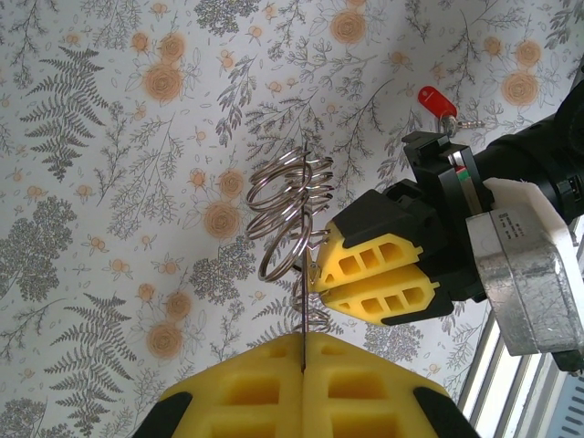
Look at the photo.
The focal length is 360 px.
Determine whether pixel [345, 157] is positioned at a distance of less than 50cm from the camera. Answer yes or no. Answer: Yes.
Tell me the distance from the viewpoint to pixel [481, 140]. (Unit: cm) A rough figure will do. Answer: 39
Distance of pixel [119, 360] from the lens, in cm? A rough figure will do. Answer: 39
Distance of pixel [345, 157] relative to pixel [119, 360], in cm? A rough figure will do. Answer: 34
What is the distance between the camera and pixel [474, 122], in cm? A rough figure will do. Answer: 39
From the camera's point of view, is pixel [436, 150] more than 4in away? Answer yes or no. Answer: Yes.
